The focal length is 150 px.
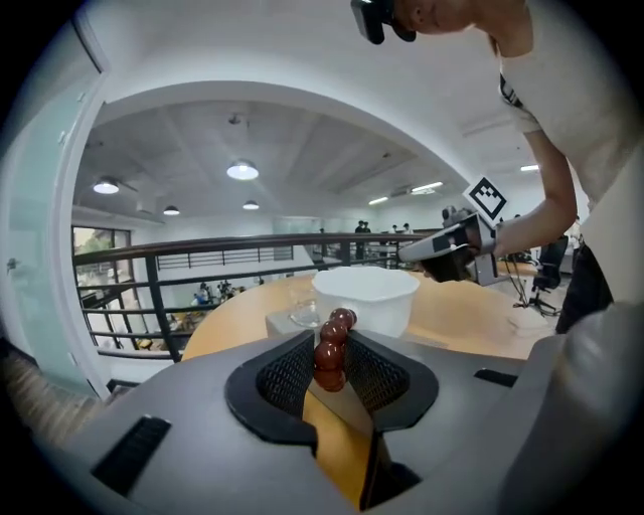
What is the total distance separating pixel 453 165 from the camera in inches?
73.11

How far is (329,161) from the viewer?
4.09 meters

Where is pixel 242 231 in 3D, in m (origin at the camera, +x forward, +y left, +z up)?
(5.225, 3.138, 0.937)

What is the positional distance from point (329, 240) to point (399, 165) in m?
4.46

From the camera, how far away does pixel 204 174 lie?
11.450 ft

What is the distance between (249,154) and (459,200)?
7098 mm

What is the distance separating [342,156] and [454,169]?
2919mm

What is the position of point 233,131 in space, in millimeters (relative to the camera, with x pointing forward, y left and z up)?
(2280, 1869, 2555)

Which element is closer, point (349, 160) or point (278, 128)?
point (278, 128)

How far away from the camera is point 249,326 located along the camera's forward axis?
0.31 m

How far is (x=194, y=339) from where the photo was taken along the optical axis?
0.23m

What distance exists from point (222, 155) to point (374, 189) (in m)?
5.51

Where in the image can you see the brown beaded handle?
(331, 353)

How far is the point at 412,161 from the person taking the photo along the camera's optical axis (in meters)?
3.61

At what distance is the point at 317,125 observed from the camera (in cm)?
259.6

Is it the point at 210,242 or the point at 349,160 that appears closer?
the point at 210,242

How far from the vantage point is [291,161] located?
3.93 meters

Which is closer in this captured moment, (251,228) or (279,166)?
(279,166)
